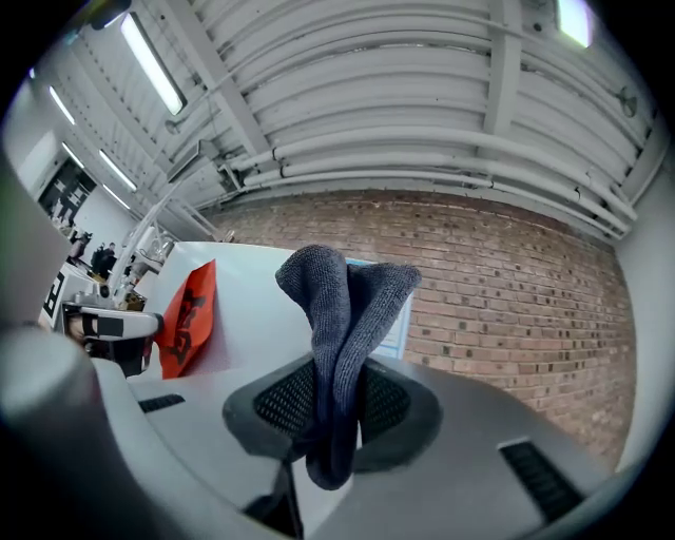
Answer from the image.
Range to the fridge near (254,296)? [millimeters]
About 161 mm
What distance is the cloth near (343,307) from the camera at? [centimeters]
About 9.1 cm
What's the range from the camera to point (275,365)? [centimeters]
About 12.5 cm
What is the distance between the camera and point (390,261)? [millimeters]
About 815 mm
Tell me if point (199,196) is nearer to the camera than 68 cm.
No
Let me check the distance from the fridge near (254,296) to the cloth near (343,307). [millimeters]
About 116 mm
